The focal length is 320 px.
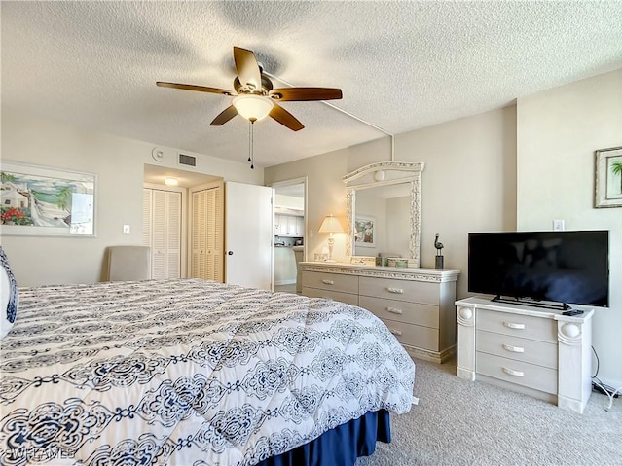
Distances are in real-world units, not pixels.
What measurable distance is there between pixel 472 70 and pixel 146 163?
3.86m

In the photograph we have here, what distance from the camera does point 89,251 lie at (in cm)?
370

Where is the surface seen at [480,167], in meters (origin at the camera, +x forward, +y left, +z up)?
(3.21, -1.73, 0.66)

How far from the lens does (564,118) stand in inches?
103

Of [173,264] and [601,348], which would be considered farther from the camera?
[173,264]

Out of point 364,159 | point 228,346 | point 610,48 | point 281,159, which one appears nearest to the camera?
point 228,346

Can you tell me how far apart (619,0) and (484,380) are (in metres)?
2.64

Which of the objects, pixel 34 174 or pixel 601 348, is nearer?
pixel 601 348

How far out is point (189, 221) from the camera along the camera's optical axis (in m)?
5.72

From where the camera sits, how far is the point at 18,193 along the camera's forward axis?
10.6 ft

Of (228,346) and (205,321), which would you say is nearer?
(228,346)

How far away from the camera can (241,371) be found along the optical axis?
3.51 ft

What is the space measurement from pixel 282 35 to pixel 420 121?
199 centimetres

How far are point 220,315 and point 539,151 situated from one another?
9.55 ft

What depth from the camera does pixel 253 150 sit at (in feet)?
14.9

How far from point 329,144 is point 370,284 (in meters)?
1.98

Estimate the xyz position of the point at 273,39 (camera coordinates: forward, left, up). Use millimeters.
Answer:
(2024, 243, 1241)

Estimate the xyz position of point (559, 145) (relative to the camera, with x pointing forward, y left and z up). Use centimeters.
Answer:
(263, -207, 73)

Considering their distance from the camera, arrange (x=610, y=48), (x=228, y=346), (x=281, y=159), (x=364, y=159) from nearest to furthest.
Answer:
(x=228, y=346) → (x=610, y=48) → (x=364, y=159) → (x=281, y=159)

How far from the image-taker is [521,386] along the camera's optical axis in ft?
7.88

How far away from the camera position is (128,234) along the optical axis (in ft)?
13.2

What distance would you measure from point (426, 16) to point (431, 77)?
74cm

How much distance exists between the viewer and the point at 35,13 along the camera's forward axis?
6.00ft
